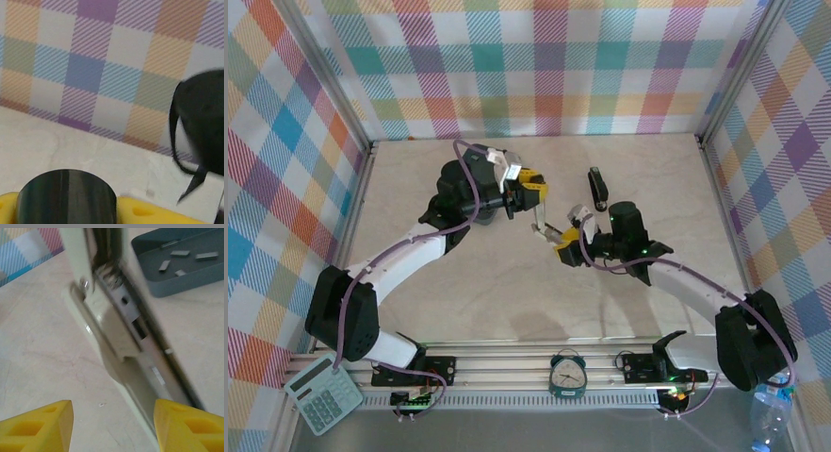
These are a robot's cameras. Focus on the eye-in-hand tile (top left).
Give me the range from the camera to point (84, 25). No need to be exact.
It's roughly 0.67 meters from the lens.
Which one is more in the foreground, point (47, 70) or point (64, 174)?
That would be point (64, 174).
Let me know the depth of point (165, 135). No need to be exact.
Its depth is about 0.76 meters.
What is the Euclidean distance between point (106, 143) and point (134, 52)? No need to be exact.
Looks like 0.22 meters.
